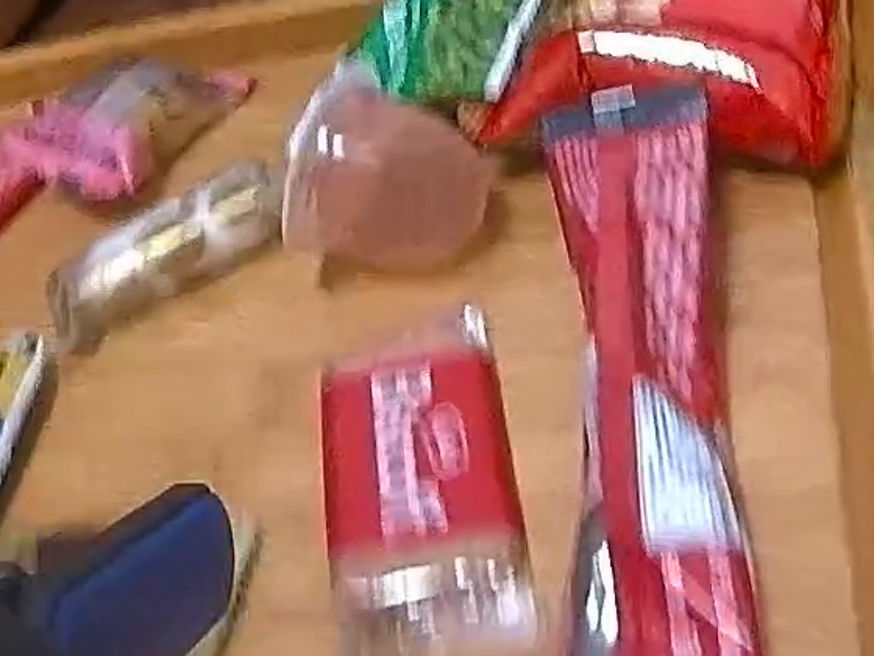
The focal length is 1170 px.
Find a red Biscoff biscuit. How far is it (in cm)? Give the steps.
Location: (423, 456)
Opposite edges: (325, 514), (516, 480)
Apparent size = √((516 − 325)² + (514 − 480)²) = 194 px
Real size ≈ 3.6 cm
Distance = focal length × real size / apparent size = 1170 × 3.6 / 194 = 21.7 cm
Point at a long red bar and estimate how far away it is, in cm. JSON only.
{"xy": [648, 377], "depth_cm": 20.0}
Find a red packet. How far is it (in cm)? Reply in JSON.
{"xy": [737, 75], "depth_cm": 25.2}
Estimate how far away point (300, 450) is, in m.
0.23
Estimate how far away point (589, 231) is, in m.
0.23
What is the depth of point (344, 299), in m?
0.26
